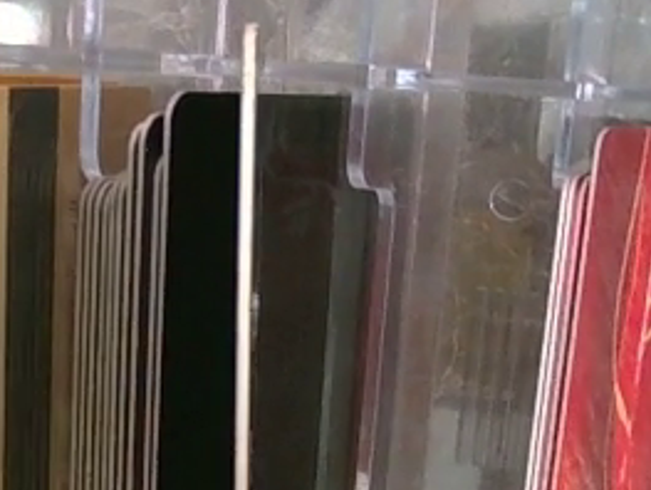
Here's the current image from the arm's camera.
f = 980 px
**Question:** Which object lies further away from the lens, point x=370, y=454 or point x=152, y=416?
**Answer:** Point x=370, y=454.

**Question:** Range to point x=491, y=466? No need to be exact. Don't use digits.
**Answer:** Twenty centimetres.

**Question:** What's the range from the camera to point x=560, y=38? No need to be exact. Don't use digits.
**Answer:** Eighteen centimetres.

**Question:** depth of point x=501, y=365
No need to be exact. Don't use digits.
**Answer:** Nineteen centimetres.

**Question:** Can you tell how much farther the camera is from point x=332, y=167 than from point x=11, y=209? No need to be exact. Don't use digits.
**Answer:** Three centimetres.

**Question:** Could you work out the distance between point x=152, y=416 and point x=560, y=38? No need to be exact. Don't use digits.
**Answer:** Twelve centimetres.

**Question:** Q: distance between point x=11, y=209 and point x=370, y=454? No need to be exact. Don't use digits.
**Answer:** Twelve centimetres.

